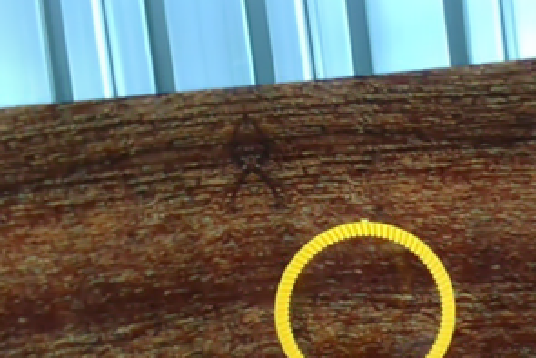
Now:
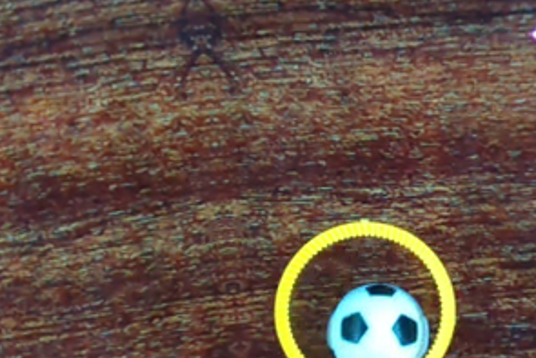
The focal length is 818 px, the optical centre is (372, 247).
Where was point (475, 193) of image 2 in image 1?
[496, 300]
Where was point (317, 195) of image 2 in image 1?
[352, 301]
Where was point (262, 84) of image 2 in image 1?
[305, 200]
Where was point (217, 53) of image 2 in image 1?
[264, 172]
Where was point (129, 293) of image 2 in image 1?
out of view
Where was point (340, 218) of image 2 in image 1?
[374, 322]
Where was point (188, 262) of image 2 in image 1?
out of view
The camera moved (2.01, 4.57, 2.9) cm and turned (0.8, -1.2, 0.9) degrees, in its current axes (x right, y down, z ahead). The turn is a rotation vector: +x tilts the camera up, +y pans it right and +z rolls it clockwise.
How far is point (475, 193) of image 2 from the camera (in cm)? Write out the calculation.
In image 1: (496, 300)
Lens distortion: small
Corrected for the turn = (496, 300) rotated by (-0.8, 1.2, -0.9) degrees = (515, 310)
Shift in y = 310 - 193 = 117 px
Pixels from centre = 310 - 247 = 63 px
Depth = (focal length * move down - pixels from centre * move ahead) / shift = (818 * 4.57 - 63 * 2.9) / 117 = (3738.26 - 182.7) / 117 = 3555.56 / 117 = 30.4 cm
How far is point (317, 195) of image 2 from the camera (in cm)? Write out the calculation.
In image 1: (352, 301)
Lens distortion: small
Corrected for the turn = (352, 301) rotated by (-0.8, 1.2, -0.9) degrees = (370, 313)
Shift in y = 313 - 195 = 118 px
Pixels from centre = 313 - 247 = 66 px
Depth = (focal length * move down - pixels from centre * move ahead) / shift = (818 * 4.57 - 66 * 2.9) / 118 = (3738.26 - 191.4) / 118 = 3546.86 / 118 = 30.1 cm
